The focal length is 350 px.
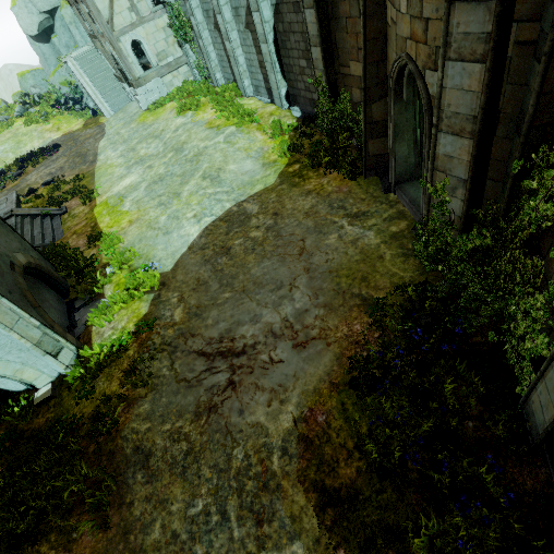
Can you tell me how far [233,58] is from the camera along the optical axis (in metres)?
17.3

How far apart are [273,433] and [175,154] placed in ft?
45.0

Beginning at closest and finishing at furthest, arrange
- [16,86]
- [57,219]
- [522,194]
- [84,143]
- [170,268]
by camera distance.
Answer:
[522,194]
[170,268]
[57,219]
[84,143]
[16,86]

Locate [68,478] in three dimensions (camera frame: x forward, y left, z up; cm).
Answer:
(704, 412, -394)

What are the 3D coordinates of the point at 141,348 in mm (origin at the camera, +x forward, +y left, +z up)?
(8974, 3471, -1802)

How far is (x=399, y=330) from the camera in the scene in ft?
23.7

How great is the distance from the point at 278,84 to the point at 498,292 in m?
12.9

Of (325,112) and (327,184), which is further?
(325,112)

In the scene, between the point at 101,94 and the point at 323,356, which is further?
the point at 101,94

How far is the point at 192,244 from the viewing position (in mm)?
11593

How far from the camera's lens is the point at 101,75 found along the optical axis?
26.4 metres

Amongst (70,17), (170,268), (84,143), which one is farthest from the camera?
(70,17)

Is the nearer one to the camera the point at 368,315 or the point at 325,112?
the point at 368,315

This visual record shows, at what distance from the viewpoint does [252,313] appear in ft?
29.7

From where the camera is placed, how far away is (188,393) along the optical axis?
8064mm

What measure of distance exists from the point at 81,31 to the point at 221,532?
39.3 m

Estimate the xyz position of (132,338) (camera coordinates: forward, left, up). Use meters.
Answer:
(9.07, 3.74, -1.57)

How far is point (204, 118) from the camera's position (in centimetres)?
1812

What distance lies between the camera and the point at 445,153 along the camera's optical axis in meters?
6.43

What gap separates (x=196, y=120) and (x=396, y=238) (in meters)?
13.8

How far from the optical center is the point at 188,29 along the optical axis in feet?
68.4

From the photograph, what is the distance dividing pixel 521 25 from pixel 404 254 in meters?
5.04

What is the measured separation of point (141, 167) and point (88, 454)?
13.7 meters
